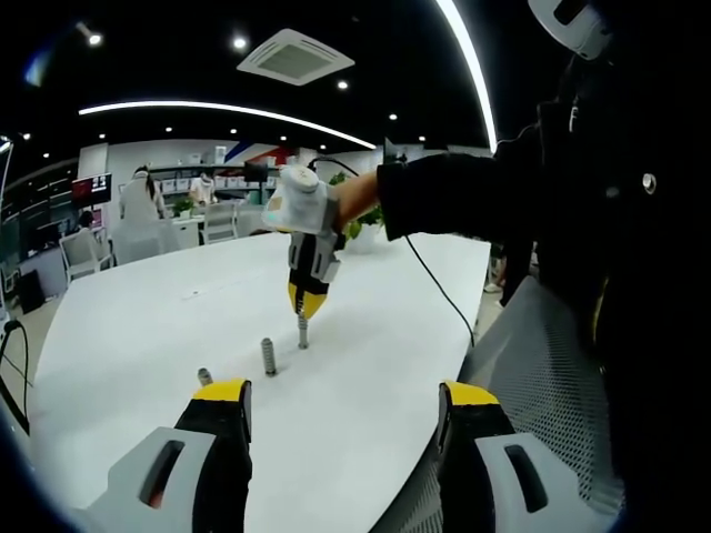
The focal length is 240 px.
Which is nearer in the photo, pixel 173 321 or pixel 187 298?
pixel 173 321

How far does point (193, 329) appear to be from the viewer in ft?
1.19

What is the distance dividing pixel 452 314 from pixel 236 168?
581.5cm

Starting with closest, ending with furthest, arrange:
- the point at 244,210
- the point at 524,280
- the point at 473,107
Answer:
1. the point at 524,280
2. the point at 244,210
3. the point at 473,107

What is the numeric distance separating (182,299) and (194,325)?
6.01 inches

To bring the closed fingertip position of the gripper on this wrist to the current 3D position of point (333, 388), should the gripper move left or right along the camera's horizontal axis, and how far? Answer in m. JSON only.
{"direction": "left", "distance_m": 0.026}

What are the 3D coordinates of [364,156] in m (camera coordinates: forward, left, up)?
(6.079, -0.389, 3.423)

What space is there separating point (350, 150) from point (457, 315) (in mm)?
6856

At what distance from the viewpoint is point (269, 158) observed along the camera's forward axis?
539.9cm

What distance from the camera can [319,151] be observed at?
6.39 m

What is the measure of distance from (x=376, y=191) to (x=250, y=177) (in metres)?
4.22

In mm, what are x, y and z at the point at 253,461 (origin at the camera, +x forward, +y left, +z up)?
(163, 96, -182)

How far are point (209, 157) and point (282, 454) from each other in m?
6.21

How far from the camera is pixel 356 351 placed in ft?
1.18

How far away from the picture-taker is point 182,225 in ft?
7.48

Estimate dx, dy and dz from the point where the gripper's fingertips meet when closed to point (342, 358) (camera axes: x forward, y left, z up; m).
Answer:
(0.226, 0.016, -0.066)

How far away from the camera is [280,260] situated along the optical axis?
83.3cm

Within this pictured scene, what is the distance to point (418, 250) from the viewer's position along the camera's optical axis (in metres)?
1.13

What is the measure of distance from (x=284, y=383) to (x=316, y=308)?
4.42 inches

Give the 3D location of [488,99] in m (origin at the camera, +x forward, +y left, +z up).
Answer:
(1.996, -1.770, 2.286)

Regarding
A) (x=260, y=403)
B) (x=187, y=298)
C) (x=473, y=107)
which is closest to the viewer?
(x=260, y=403)

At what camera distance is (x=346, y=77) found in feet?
8.76

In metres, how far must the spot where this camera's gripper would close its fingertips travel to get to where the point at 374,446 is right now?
0.15

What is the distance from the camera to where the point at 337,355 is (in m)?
0.35

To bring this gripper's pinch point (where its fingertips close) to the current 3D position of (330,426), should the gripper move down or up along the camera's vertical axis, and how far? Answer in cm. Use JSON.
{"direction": "down", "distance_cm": 10.8}

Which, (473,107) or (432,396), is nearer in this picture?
(432,396)

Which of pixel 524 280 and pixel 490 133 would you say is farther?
pixel 490 133
